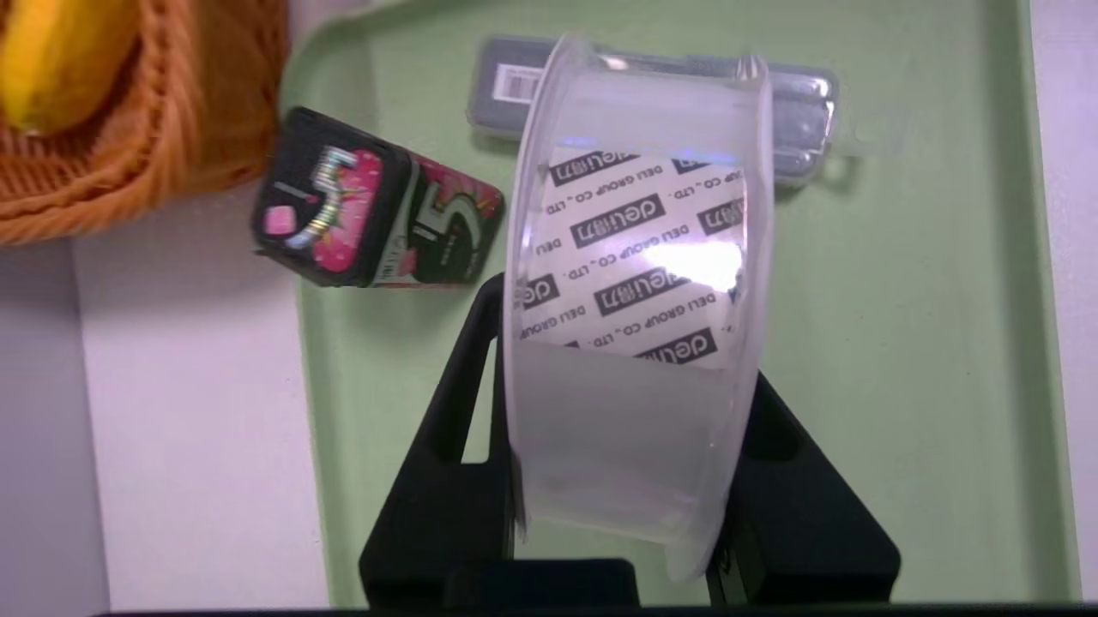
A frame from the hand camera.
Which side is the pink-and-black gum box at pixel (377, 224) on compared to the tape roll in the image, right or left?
left

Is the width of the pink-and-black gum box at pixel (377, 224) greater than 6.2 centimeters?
No.

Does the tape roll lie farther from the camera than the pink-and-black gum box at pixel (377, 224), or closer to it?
closer

